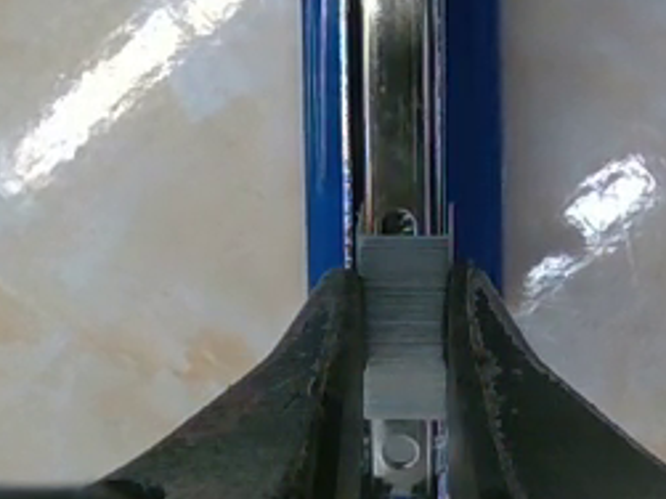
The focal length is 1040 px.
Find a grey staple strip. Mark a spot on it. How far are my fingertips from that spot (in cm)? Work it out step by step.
Where the fingertips would meet: at (411, 290), depth ≈ 14.9 cm
Grey staple strip: at (404, 272), depth ≈ 14.5 cm
Forward = object depth - fingertip depth = 14.5 - 14.9 = -0.4 cm
Right of the fingertips ≈ -0.1 cm
Down from the fingertips ≈ -0.3 cm
Total distance = √(forward² + right² + down²) = √((-0.4)² + (-0.1)² + (-0.3)²) = 0.5 cm
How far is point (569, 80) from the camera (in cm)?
18.7
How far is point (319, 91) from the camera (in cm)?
18.0
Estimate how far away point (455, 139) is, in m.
0.173
